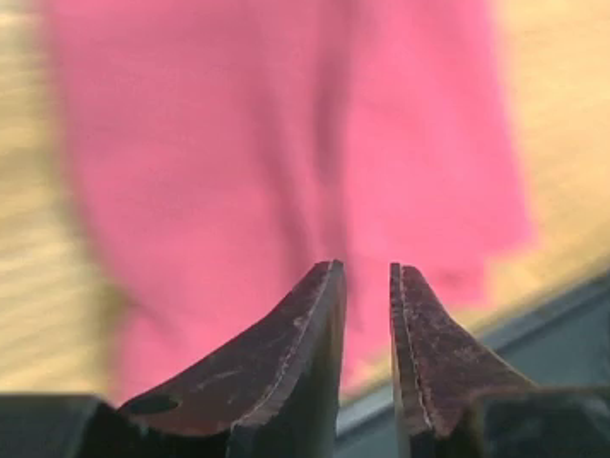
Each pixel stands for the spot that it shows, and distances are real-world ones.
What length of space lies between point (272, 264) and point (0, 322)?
0.089 meters

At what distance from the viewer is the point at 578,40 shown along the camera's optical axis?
0.312m

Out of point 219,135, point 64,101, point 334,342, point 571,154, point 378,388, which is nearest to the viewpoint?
point 334,342

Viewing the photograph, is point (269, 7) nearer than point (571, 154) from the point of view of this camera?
Yes

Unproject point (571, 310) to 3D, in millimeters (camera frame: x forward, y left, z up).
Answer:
(360, -149, -46)

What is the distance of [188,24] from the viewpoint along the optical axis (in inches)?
8.72

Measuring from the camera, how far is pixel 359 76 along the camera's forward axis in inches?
9.81

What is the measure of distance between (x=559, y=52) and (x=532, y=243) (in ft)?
0.315

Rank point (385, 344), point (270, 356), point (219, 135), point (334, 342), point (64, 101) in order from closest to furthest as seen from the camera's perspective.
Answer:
point (270, 356) < point (334, 342) < point (64, 101) < point (219, 135) < point (385, 344)

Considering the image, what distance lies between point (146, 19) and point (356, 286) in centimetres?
12.3

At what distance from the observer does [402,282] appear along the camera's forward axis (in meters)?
0.126

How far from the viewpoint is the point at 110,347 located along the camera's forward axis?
0.238 m

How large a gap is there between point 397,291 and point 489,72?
0.194 metres

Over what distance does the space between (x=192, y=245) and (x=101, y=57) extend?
67 mm

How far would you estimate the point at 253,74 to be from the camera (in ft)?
0.770

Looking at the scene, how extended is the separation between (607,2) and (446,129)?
123 mm

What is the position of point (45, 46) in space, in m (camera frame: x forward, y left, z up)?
(0.205, 0.076, 0.054)

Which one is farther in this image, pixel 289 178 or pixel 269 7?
pixel 289 178

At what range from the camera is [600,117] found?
1.092ft

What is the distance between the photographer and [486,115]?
0.287m

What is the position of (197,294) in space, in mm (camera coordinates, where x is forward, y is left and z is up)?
(238, 36, -22)

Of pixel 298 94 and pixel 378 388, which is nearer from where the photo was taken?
pixel 298 94

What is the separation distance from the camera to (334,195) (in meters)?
0.257
